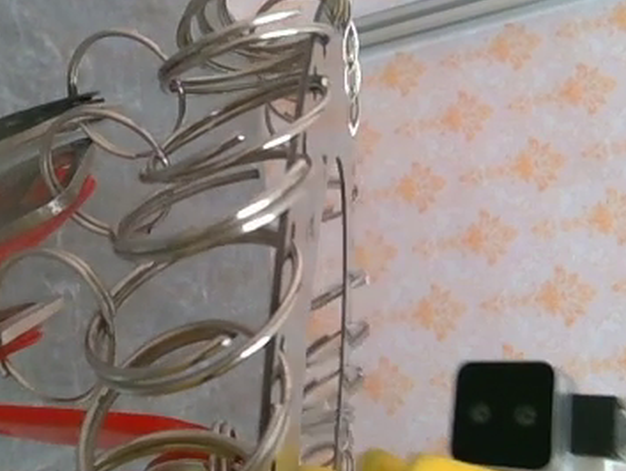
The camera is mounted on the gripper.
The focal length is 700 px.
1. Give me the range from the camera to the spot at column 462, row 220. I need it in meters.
0.761 meters or so.
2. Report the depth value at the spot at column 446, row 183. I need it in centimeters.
The depth is 77.8 centimeters.
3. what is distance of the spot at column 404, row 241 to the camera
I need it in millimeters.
The depth is 771 millimeters.
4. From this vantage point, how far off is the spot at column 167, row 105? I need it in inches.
Somewhere near 21.9 inches.
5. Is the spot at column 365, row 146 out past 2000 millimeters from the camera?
No
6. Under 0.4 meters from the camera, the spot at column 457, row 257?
No
